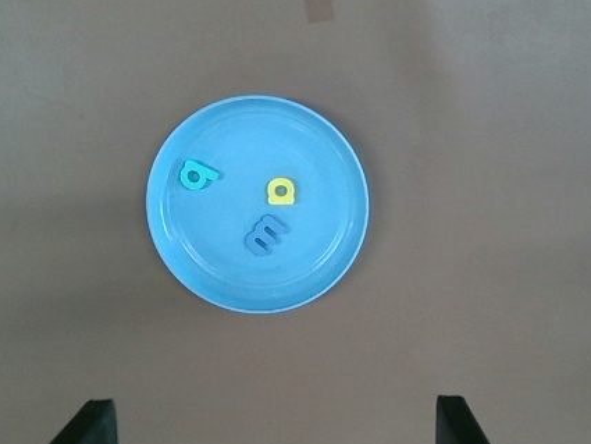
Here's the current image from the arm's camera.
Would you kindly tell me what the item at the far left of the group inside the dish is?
It is a teal toy letter that looks like an a or a q.

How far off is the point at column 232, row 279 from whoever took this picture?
51 cm.

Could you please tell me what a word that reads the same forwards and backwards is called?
A word that reads the same in both directions is called a palindrome.

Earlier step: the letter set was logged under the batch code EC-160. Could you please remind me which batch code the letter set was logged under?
EC-160

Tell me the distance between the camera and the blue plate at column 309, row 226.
50 cm.

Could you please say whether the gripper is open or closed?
The gripper is open, with its two dark fingers set wide apart at the bottom corners.

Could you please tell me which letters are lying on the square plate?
The plate is actually round rather than square, and the letters on it look like a teal q or a, a yellow a, and a blue m.

